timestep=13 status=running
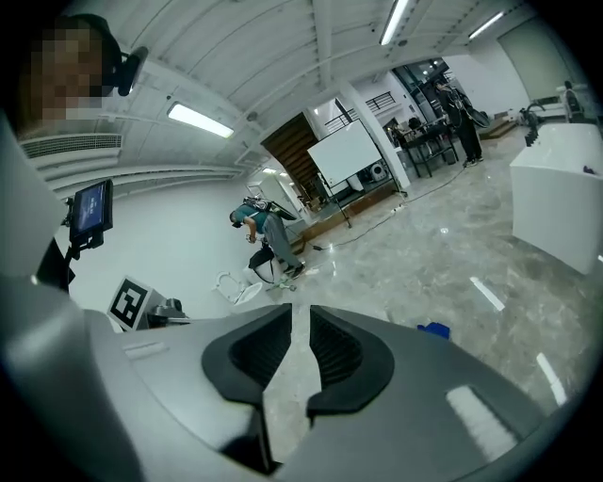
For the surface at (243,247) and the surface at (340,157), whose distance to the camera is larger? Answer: The surface at (243,247)
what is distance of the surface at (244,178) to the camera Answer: 4.56 m
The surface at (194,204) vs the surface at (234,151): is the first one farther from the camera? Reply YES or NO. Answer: NO
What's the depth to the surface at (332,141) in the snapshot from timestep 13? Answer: 2.35 m
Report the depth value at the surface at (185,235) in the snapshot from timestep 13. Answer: 1.89 m
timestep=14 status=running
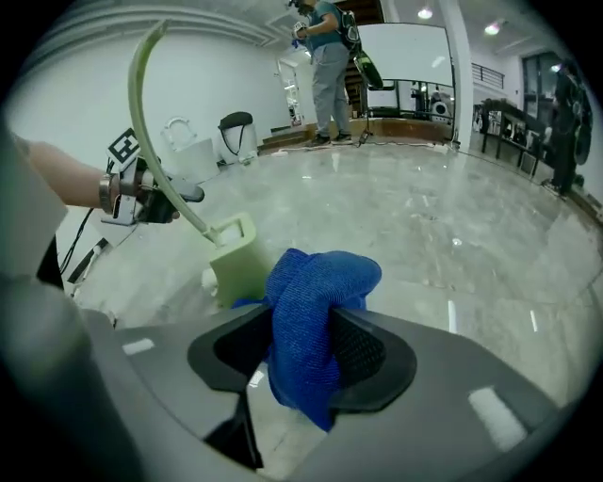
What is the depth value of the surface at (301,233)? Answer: 0.32 m
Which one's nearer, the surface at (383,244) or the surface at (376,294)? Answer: The surface at (376,294)
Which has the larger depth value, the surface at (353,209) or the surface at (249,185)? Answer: The surface at (249,185)
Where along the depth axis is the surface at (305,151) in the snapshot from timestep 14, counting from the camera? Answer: 1.29 m
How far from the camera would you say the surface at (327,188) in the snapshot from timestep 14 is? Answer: 0.49 m
